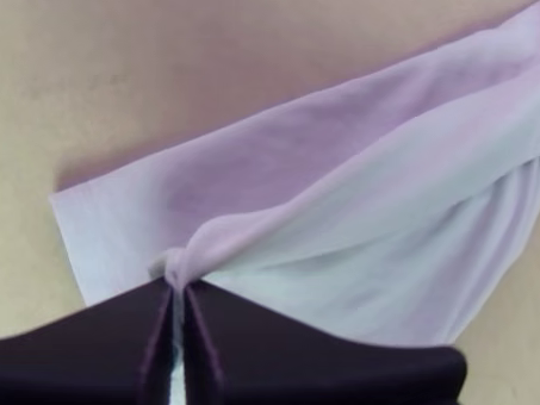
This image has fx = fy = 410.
the spot at <500, 70> camera distance ... 319 mm.
the spot at <1, 106> camera distance ... 165 mm.
the spot at <180, 47> camera distance ... 208 mm.
the spot at <31, 167> camera distance ... 170 mm.
the spot at <194, 145> camera distance ... 203 mm.
the spot at <305, 394> camera distance ... 41 mm.
the spot at <180, 47> ↔ the spot at <1, 106> distance ... 100 mm.
